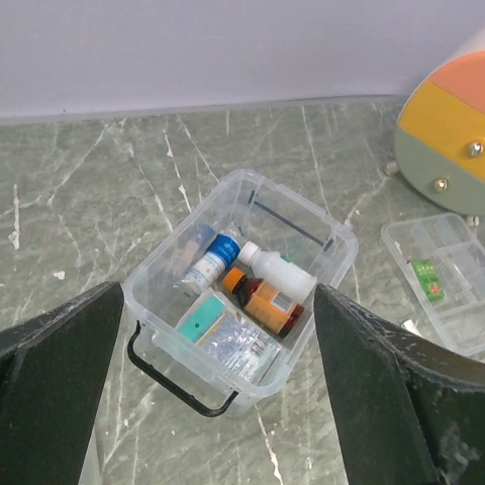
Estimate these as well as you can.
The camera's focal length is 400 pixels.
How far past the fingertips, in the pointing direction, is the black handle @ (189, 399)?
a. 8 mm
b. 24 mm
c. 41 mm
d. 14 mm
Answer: c
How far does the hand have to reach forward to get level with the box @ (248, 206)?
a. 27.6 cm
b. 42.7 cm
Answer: a
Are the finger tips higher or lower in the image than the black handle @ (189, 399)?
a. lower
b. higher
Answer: b
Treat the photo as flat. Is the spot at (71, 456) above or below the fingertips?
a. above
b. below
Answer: b
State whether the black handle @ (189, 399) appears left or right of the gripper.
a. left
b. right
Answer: a
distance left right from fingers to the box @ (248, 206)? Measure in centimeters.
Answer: Right: 1.5 cm
